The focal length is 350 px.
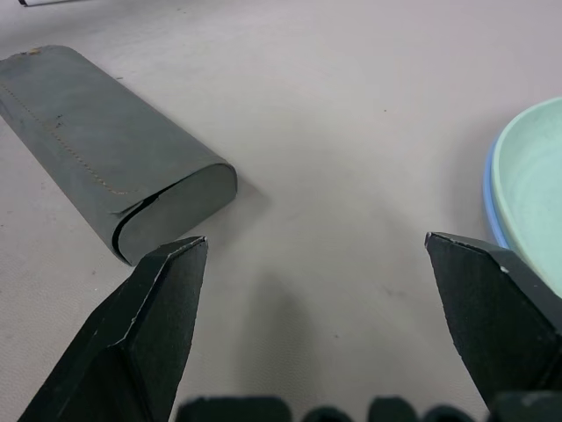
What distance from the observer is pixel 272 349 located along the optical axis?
115 mm

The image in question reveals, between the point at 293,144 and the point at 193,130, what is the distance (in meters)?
0.055

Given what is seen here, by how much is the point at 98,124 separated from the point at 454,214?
16.1 cm

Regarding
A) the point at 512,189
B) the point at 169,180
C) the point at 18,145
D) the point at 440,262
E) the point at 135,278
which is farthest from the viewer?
the point at 18,145

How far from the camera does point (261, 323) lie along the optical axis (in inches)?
4.76

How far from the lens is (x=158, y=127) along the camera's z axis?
0.149 m

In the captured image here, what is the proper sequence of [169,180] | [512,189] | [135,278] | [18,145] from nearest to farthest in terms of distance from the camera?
[135,278], [169,180], [512,189], [18,145]

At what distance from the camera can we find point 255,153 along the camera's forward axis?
0.584ft

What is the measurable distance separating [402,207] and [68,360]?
0.137 meters

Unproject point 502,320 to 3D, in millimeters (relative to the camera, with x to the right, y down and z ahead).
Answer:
(45, 22, 69)

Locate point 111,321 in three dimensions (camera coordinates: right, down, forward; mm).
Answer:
(-29, 19, 60)

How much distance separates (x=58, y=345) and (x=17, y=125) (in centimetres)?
11.0

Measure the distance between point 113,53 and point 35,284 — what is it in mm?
183

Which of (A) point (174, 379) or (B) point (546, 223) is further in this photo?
(B) point (546, 223)

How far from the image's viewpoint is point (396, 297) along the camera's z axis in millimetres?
128

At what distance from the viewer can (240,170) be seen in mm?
170

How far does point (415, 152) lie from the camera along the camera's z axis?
0.179 m

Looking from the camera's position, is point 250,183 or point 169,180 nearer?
point 169,180

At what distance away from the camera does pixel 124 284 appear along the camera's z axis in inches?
2.70

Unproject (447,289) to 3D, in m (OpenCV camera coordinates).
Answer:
(0.045, 0.021, 0.090)

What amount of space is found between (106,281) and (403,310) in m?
0.112

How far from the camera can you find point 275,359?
0.371ft

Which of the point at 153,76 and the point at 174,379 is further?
the point at 153,76
